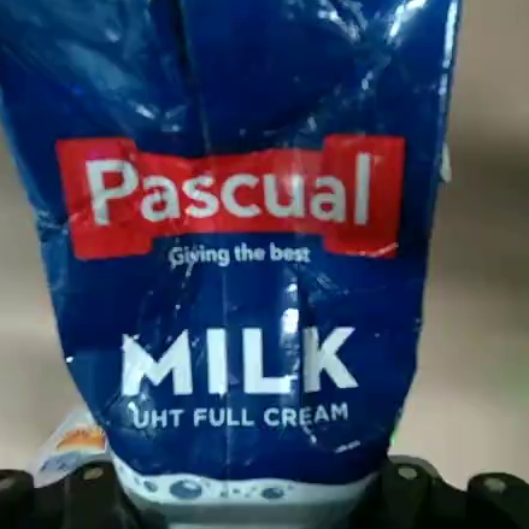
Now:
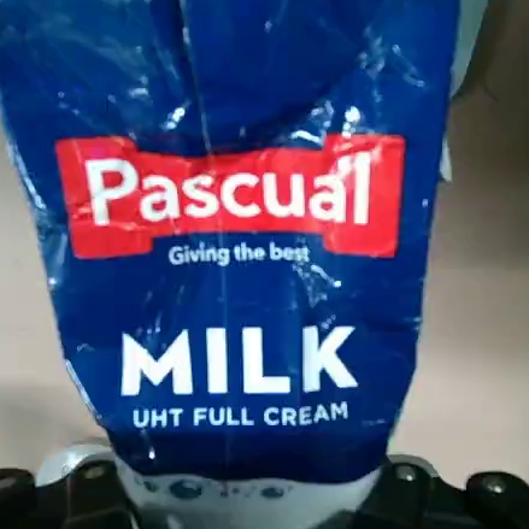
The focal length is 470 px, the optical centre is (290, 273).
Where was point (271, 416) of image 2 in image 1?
moved
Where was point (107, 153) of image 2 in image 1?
moved
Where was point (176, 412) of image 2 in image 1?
moved
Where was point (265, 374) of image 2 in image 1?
moved
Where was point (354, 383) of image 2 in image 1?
moved
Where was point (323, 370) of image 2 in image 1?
moved
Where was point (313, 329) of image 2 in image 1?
moved
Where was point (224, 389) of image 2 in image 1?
moved
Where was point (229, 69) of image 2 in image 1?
moved
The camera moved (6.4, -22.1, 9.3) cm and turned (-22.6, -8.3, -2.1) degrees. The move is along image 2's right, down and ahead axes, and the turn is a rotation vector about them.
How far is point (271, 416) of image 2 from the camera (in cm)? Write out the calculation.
Same point in image 1: it moved, so can't triangulate
Depth ≈ 7.7 cm
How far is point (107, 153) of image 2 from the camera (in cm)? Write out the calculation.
Same point in image 1: it moved, so can't triangulate
Depth ≈ 6.8 cm
